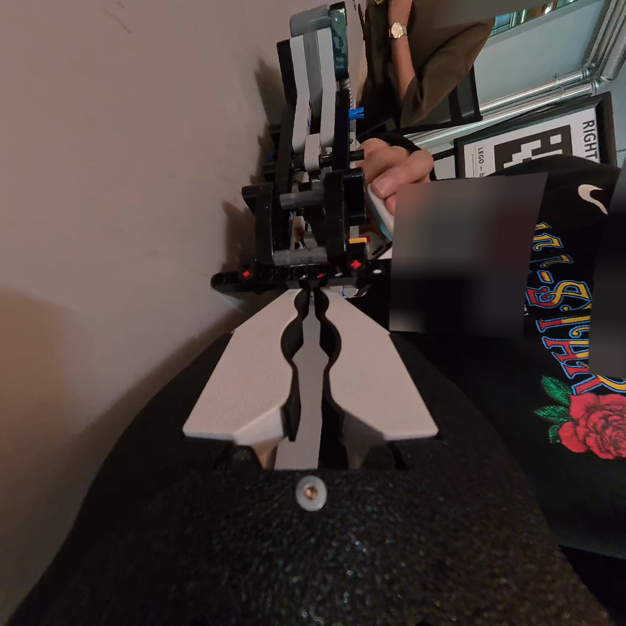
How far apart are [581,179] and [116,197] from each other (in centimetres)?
46.2

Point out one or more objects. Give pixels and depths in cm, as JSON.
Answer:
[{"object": "framed sign", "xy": [538, 142], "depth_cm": 64.9}, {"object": "lego model", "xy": [306, 216], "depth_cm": 13.8}, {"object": "pale table", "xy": [118, 169], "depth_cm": 9.2}]

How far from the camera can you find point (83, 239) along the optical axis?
0.08 metres

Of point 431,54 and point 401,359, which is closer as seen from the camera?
point 401,359

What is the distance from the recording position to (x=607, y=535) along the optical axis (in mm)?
229

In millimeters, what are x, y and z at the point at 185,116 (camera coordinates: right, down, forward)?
(-58, -89, 118)

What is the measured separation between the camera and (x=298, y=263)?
0.12 meters

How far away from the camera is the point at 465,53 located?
3.074ft

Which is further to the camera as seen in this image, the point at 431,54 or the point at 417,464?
the point at 431,54

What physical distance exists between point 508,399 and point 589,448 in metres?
0.07

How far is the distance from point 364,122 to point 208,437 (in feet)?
4.54

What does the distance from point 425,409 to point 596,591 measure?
0.35m

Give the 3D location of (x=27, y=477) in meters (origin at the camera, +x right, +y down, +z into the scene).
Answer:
(-0.073, 0.042, 0.067)

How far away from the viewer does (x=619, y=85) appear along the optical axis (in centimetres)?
270.4

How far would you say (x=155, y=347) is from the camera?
0.10 m

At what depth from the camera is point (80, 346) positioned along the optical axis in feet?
0.26

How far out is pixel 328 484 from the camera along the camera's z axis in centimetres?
5.2

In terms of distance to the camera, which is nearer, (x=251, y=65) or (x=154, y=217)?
(x=154, y=217)
